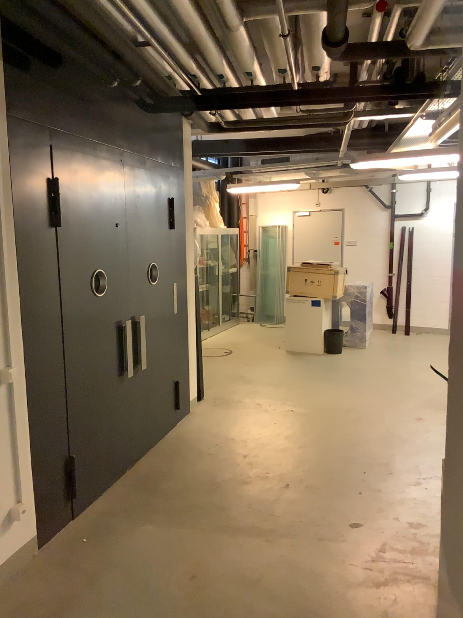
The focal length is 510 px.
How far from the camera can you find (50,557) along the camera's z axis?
2998 mm

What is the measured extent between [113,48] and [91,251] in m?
1.48

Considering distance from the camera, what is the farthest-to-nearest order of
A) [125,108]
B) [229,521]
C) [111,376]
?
[111,376]
[229,521]
[125,108]

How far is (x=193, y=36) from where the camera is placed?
3090mm

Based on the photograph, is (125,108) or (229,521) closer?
(125,108)

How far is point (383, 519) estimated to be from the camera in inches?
132

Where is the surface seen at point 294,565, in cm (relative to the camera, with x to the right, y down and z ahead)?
(36, 148, 290)

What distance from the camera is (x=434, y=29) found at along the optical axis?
10.4ft

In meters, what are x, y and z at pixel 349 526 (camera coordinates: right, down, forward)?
(0.76, 1.42, 3.27)

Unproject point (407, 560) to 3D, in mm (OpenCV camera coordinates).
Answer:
(1012, 1472, 2936)

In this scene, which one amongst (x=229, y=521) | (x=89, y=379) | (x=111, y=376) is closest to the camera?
(x=229, y=521)

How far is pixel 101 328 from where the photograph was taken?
12.3ft

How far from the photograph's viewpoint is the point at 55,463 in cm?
323

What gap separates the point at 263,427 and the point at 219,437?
465mm

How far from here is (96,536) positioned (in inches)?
126

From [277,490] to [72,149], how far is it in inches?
107

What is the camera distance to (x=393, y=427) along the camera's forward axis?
15.8 feet

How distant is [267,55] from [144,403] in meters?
2.90

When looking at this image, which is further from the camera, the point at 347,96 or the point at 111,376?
the point at 111,376

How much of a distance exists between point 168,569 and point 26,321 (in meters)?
1.61

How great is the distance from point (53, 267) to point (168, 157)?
127 cm

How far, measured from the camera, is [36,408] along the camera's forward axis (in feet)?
10.1

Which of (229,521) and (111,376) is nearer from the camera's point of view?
(229,521)
